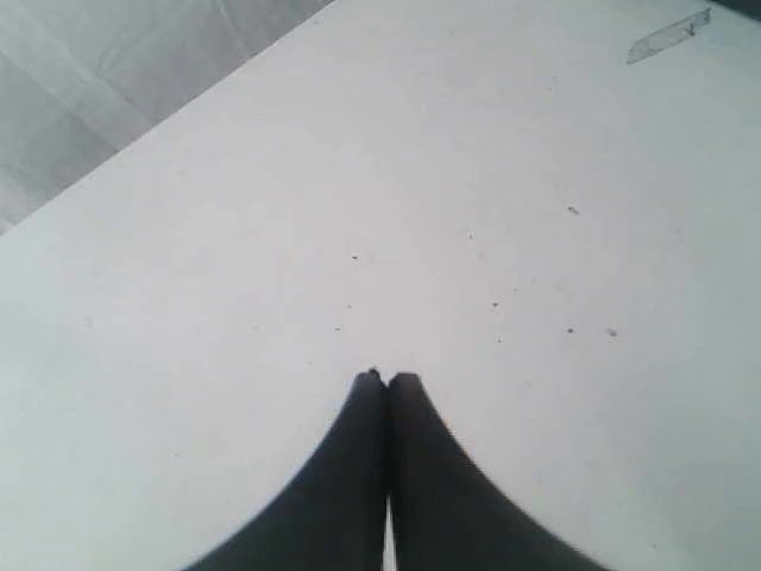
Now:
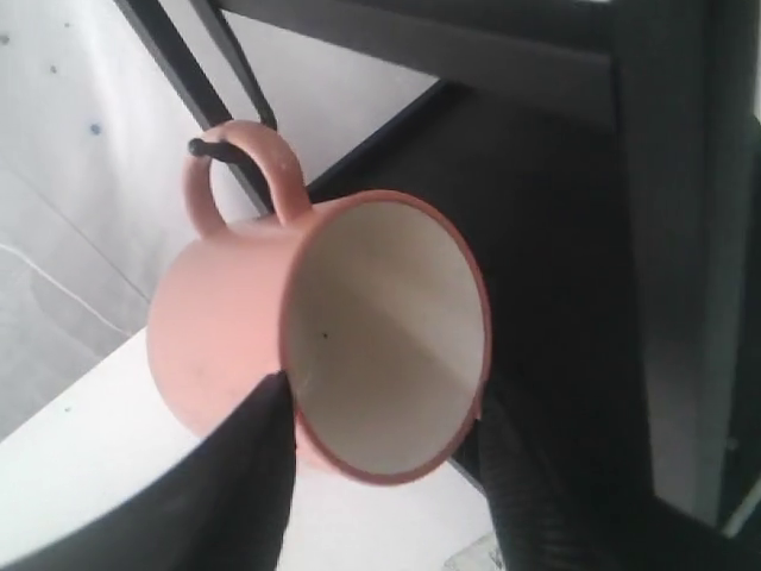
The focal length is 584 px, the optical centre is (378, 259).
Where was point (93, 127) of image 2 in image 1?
out of view
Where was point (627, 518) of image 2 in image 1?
on the gripper
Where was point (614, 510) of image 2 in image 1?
on the gripper
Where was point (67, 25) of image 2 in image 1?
out of view
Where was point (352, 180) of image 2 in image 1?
out of view
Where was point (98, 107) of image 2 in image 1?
out of view
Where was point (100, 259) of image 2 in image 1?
out of view
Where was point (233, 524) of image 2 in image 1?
on the gripper
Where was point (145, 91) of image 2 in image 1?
out of view
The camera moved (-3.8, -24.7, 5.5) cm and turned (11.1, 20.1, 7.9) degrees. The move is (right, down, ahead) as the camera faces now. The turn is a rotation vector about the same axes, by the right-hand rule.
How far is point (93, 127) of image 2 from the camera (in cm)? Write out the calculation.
Same point in image 1: out of view, so can't triangulate
Depth by eye ≈ 64.3 cm
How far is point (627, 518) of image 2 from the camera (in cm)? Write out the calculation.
Same point in image 1: it moves with the camera, so can't triangulate
Depth by eye ≈ 7.0 cm
